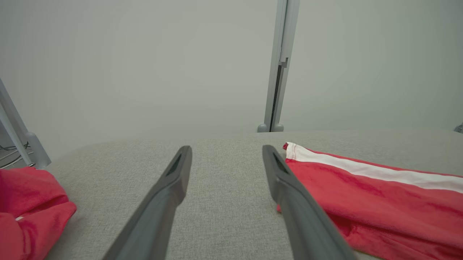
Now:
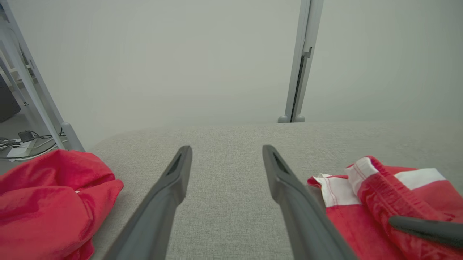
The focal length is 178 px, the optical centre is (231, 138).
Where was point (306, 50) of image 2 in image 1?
[283, 60]
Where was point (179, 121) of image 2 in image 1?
[156, 131]
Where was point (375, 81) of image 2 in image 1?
[349, 91]
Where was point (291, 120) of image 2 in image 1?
[270, 129]
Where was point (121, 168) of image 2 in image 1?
[79, 186]
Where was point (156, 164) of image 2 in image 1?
[120, 181]
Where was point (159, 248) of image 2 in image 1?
on the gripper
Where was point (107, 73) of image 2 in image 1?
[76, 80]
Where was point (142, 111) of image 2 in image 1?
[115, 120]
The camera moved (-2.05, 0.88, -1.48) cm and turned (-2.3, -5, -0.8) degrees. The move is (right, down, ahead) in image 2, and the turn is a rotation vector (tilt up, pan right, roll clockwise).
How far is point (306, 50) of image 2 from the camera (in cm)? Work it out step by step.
Match in image 1: (283, 60)
Lens distortion: small
With the camera's turn undone = (283, 60) rotated by (2.3, 5, 0.8) degrees = (303, 50)
Disparity in x = 303 − 306 = -3 px, too small to triangulate
Depth ≈ 62.4 cm
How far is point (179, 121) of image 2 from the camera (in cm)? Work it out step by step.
Match in image 1: (156, 131)
Lens distortion: small
With the camera's turn undone = (156, 131) rotated by (2.3, 5, 0.8) degrees = (174, 123)
Disparity in x = 174 − 179 = -5 px, too small to triangulate
Depth ≈ 77.0 cm
